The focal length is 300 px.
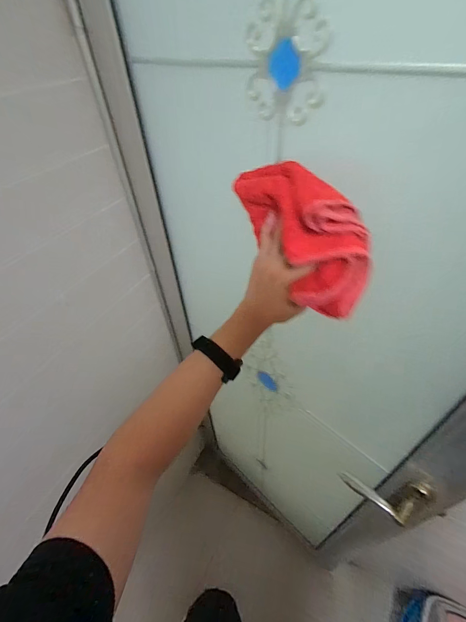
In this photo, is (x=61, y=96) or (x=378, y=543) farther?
(x=378, y=543)

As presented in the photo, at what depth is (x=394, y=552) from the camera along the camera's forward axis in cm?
116.0

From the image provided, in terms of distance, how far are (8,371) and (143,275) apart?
0.345 meters

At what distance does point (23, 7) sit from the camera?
38.4 cm

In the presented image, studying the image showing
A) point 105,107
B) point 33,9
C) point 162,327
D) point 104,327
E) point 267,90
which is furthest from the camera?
point 162,327

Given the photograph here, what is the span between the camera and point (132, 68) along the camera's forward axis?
430 millimetres

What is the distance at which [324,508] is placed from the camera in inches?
45.50

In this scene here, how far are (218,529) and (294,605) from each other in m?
0.412

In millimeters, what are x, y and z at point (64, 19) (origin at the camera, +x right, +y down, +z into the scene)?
(-246, -424, 432)

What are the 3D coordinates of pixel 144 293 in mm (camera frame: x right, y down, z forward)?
(-228, -44, 764)

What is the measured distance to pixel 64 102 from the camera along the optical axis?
45.7 cm

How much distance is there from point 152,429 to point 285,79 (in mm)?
392

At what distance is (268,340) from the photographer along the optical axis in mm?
575

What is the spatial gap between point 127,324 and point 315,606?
4.567 feet

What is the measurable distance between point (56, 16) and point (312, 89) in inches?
16.25

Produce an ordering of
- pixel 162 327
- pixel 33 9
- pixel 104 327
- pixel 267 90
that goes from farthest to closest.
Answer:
pixel 162 327 → pixel 104 327 → pixel 33 9 → pixel 267 90

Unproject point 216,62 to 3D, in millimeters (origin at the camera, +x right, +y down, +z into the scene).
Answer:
(-26, -395, 471)

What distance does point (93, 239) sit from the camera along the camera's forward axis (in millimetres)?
583

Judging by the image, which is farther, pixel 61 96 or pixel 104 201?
pixel 104 201

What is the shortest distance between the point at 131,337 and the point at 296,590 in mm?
1325

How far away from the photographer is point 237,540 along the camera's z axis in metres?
1.361

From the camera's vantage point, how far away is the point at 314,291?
326 mm

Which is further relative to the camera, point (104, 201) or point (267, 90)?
point (104, 201)
